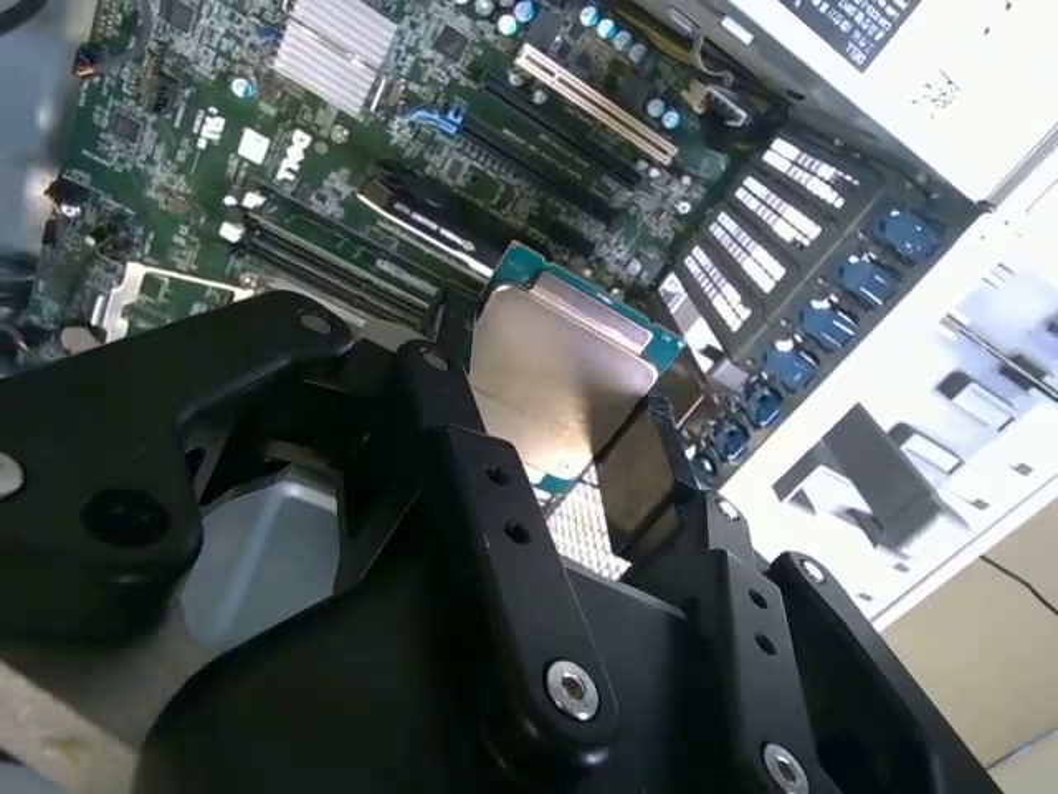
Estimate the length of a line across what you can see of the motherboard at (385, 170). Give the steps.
Physical size ≈ 32.9 cm
Edge pixels: (61, 170), (728, 170)
Size in pixels = 728 − 61 = 667 px
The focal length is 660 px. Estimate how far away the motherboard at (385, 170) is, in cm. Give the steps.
Distance from the camera = focal length × physical size / size in pixels = 660 × 32.9 / 667 = 32.6 cm
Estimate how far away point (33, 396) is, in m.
0.067
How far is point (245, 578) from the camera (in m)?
0.354
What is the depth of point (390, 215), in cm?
26.4
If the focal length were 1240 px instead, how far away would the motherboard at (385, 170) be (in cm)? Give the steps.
Distance from the camera = focal length × physical size / size in pixels = 1240 × 32.9 / 667 = 61.2 cm
